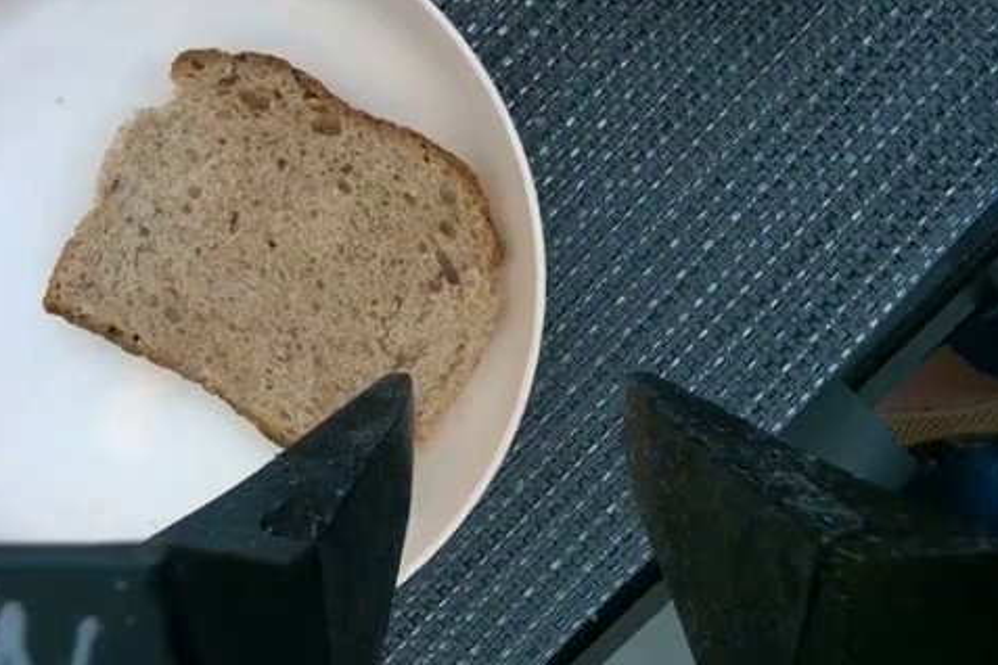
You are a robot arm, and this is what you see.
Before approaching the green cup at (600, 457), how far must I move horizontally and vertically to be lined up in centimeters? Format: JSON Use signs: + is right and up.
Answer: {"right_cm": null, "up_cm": null}
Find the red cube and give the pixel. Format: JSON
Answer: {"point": null}
